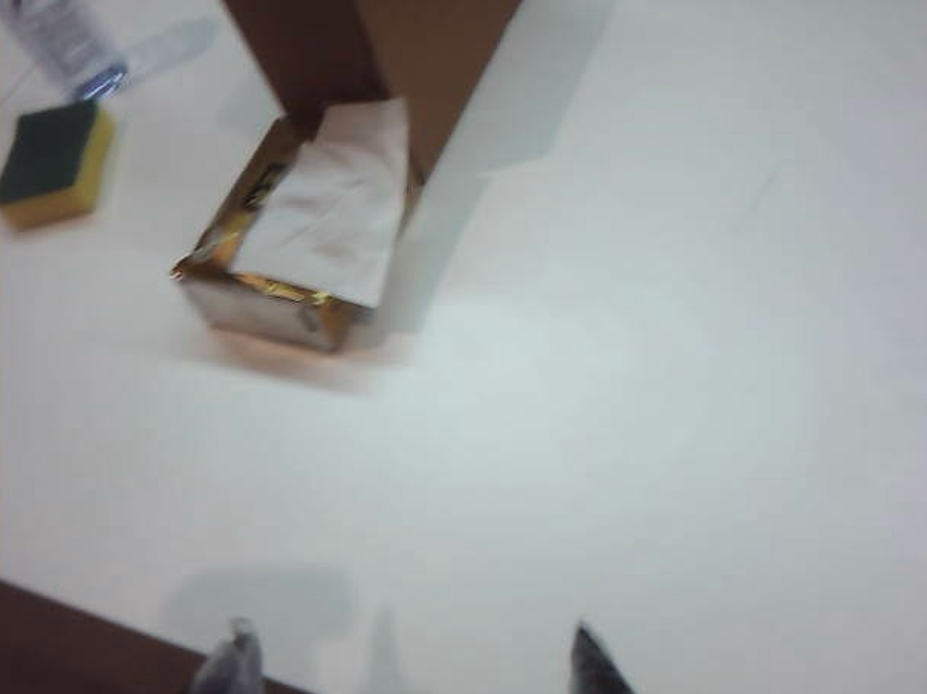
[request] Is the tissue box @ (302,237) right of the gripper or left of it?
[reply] Left
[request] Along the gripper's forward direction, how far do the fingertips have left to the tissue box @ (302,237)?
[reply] 32 centimetres
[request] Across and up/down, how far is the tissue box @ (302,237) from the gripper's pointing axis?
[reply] Left by 10 centimetres, down by 7 centimetres
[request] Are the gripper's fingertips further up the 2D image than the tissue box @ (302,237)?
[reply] No
